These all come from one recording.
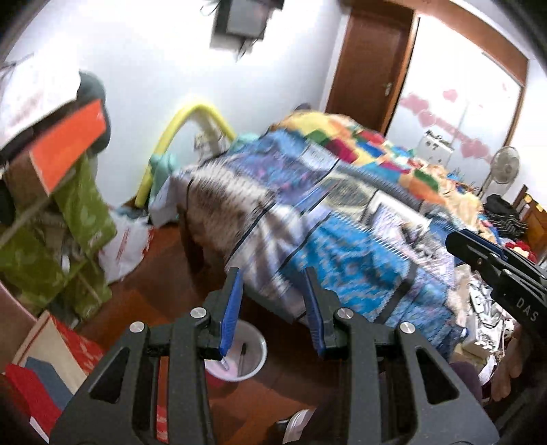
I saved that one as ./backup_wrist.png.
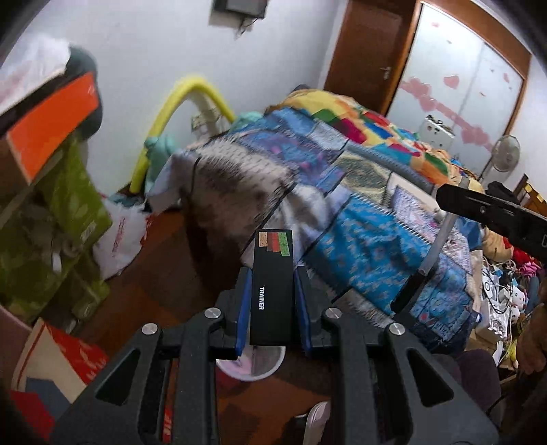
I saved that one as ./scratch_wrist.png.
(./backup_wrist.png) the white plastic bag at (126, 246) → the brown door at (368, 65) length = 127.6 in.
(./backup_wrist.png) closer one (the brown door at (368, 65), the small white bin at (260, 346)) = The small white bin.
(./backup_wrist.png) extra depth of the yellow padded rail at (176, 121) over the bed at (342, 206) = 15.7 in.
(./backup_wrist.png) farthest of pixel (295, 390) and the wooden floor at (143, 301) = The wooden floor at (143, 301).
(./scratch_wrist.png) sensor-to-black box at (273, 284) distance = 4.5 in.
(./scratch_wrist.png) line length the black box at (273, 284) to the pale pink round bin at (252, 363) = 23.9 in.
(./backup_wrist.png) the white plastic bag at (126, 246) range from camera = 28.2 in.
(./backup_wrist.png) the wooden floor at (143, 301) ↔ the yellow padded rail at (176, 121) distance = 35.8 in.
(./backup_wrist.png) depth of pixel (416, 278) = 16.0 in.
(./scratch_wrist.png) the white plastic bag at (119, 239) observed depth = 25.1 in.
